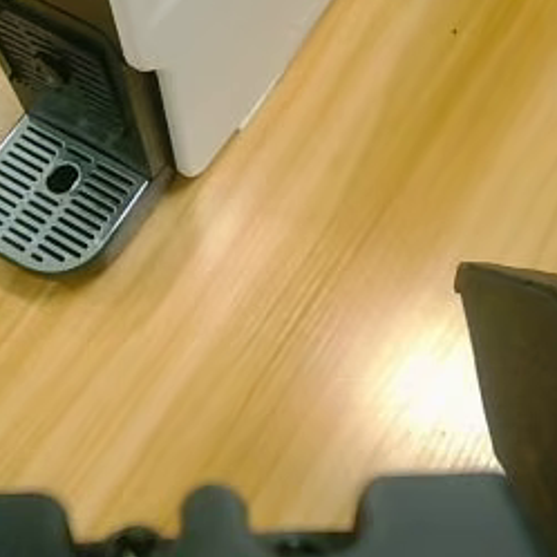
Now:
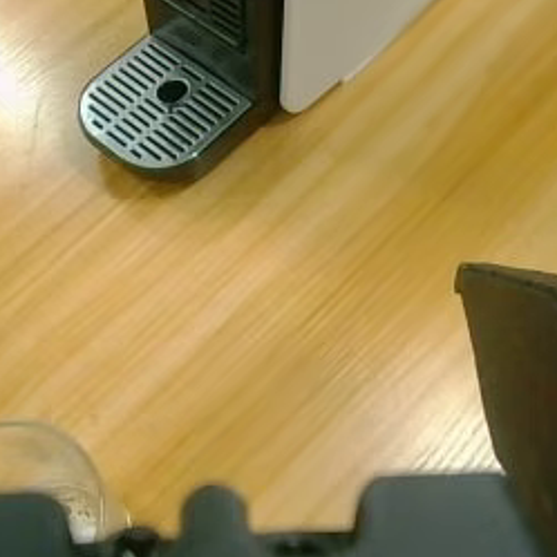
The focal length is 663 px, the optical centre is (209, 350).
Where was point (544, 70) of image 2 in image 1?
[442, 82]
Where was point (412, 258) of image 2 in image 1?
[339, 316]
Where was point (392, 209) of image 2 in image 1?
[311, 264]
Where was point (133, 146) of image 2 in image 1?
[32, 249]
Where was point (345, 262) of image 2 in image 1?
[273, 332]
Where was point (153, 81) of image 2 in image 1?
[40, 170]
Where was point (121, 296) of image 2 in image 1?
[52, 408]
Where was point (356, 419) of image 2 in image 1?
[310, 500]
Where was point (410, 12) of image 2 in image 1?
[296, 39]
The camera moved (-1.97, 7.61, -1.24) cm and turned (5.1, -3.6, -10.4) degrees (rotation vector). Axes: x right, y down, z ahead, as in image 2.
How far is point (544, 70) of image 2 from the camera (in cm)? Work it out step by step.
In image 1: (442, 82)
Lens distortion: small
Without the rotation = (442, 82) rotated by (-5.1, 3.6, 10.4) degrees = (522, 192)
Disparity in y = 192 - 70 = 122 px
Pixels from centre = 192 - 350 = -158 px
Depth = (focal length * move down - pixels from centre * move ahead) / disparity = (663 * 7.61 - (-158) * (-1.24)) / 122 = (5045.43 - 195.92) / 122 = 4849.51 / 122 = 39.8 cm
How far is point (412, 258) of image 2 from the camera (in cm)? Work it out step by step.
In image 1: (339, 316)
Lens distortion: small
Without the rotation = (339, 316) rotated by (-5.1, 3.6, 10.4) degrees = (382, 403)
Disparity in y = 403 - 258 = 145 px
Pixels from centre = 403 - 350 = 53 px
Depth = (focal length * move down - pixels from centre * move ahead) / disparity = (663 * 7.61 - 53 * (-1.24)) / 145 = (5045.43 - (-65.72)) / 145 = 5111.15 / 145 = 35.2 cm
